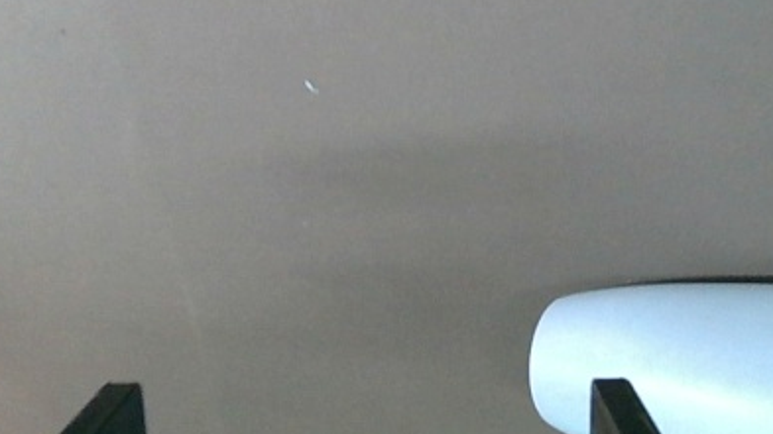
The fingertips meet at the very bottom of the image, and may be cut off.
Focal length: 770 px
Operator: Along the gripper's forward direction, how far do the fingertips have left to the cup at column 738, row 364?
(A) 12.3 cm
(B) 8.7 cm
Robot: (B) 8.7 cm
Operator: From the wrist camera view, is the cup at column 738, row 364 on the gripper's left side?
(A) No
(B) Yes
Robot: (A) No
